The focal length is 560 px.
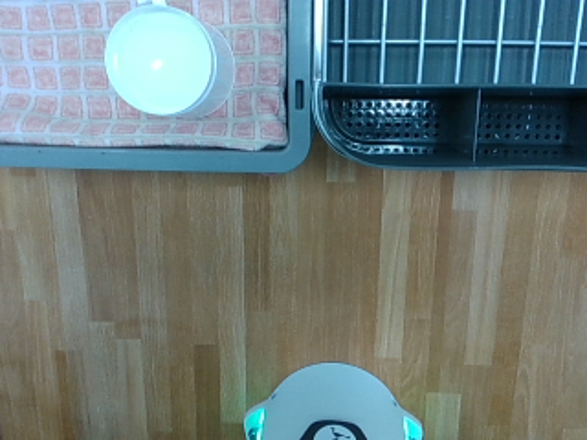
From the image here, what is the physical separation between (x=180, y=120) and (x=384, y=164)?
15.7cm

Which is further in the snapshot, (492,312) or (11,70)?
(492,312)

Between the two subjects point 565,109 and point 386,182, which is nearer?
point 565,109

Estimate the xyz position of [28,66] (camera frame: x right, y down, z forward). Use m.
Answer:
(-0.209, -0.116, 0.430)

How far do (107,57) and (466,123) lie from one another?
243 mm

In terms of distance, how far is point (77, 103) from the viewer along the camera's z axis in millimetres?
430

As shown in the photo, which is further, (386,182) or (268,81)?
(386,182)

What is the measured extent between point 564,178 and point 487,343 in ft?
0.587

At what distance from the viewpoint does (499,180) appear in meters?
0.525

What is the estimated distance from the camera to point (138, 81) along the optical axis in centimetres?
34.7

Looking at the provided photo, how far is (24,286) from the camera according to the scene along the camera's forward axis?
58.1 cm

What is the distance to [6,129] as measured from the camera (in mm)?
419

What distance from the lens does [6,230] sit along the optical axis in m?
0.565

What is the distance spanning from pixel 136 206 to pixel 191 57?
241mm

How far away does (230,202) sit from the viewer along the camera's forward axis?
0.544m

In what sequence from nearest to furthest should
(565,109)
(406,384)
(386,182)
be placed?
(565,109)
(386,182)
(406,384)

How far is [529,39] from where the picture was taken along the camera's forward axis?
457mm

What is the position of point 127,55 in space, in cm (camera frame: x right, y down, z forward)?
(-10.7, -10.0, 34.5)

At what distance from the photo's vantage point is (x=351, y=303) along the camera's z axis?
565 millimetres

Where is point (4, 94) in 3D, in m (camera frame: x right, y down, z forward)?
(-0.231, -0.096, 0.437)

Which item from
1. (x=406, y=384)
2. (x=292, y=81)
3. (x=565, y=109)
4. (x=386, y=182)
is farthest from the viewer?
(x=406, y=384)

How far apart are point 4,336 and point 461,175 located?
19.59 inches

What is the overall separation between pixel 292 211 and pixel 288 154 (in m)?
0.140
